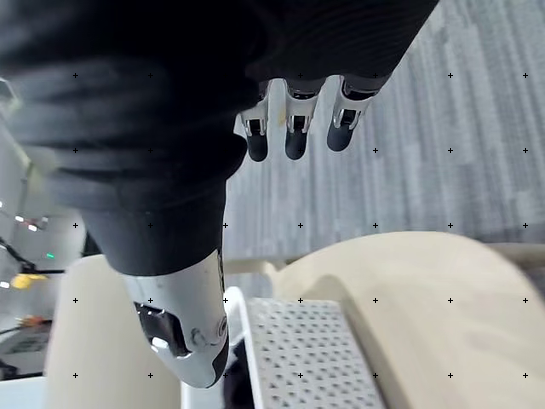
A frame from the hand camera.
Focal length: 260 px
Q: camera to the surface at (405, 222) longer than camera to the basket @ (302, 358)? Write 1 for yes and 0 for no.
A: 1
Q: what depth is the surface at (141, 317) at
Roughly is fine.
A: The surface at (141, 317) sits about 7 centimeters away.
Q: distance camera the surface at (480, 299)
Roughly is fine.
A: Roughly 18 centimeters from the viewpoint.
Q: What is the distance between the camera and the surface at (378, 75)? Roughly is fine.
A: 8 centimeters, roughly.
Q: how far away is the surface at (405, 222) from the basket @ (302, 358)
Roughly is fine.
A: Roughly 57 centimeters in a straight line.
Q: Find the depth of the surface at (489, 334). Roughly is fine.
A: Around 18 centimeters.
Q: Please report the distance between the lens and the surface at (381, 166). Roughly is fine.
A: 77 centimeters or so.
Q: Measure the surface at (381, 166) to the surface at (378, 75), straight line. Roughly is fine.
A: Approximately 77 centimeters.
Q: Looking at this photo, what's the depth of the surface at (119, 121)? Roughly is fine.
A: 4 centimeters.
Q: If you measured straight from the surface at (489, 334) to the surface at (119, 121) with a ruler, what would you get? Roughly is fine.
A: About 24 centimeters.
